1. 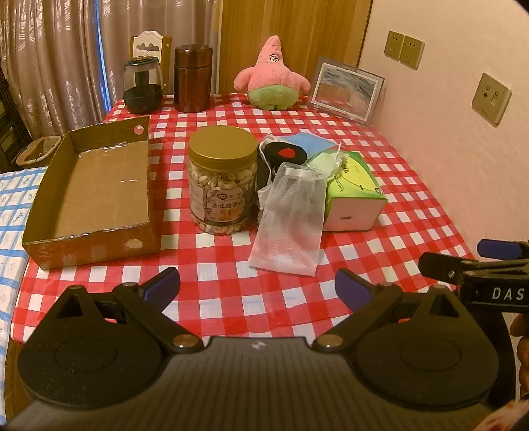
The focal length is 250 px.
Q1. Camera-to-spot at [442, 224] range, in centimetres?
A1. The camera is 43 cm from the spot at [442, 224].

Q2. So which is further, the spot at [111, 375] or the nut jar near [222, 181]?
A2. The nut jar near [222, 181] is deeper.

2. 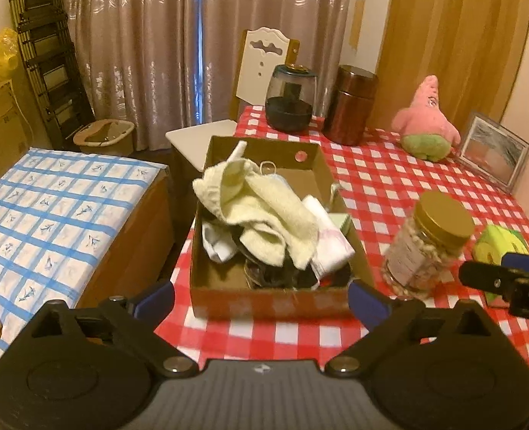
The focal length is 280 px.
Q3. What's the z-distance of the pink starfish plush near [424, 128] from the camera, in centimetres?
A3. It's about 64 cm away.

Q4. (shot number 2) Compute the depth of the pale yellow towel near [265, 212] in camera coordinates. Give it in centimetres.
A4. Its depth is about 37 cm.

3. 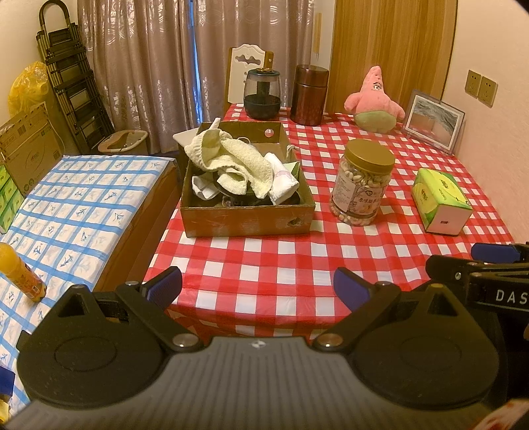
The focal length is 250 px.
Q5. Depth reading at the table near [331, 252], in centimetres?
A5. It's about 40 cm away.

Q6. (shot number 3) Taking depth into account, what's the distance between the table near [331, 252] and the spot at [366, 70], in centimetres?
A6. It comes to 73 cm.

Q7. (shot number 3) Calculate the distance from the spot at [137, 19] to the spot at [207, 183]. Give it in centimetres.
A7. ~176 cm

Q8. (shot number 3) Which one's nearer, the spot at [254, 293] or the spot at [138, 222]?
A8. Going with the spot at [254, 293].

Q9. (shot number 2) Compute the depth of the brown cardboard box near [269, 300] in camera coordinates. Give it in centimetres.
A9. Approximately 30 cm.

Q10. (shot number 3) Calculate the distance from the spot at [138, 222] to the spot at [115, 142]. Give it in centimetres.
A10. I'd say 130 cm.

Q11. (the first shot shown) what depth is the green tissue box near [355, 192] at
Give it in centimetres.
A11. Roughly 34 cm.

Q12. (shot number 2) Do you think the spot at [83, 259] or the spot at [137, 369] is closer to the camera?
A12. That's the spot at [137, 369].

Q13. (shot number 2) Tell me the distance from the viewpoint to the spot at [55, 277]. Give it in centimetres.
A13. Roughly 61 cm from the viewpoint.

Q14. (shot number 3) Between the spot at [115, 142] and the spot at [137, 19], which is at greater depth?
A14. The spot at [115, 142] is the more distant one.

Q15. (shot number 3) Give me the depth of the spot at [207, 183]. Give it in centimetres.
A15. The spot at [207, 183] sits about 46 cm away.

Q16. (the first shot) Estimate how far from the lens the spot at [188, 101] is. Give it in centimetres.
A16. Roughly 64 cm.

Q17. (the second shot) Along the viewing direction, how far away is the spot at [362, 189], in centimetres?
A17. It's about 57 cm away.

